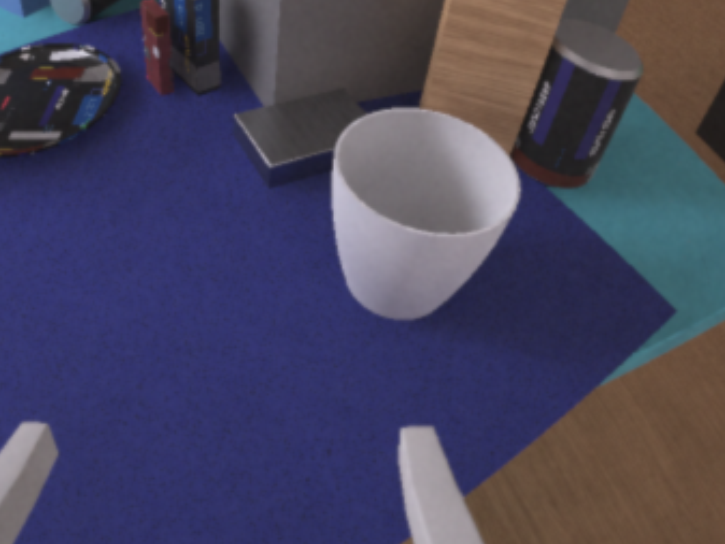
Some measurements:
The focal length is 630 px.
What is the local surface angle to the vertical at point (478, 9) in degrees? 0 degrees
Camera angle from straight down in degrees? 40 degrees
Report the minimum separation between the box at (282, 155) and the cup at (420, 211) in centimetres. 5.9 cm
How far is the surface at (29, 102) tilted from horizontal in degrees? 0 degrees
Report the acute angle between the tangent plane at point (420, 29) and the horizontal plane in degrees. 90 degrees
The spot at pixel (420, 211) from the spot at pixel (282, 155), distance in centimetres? 9.8 cm
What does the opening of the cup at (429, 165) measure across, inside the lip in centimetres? 9.3 cm
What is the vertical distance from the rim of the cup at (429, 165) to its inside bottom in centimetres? 8.7 cm
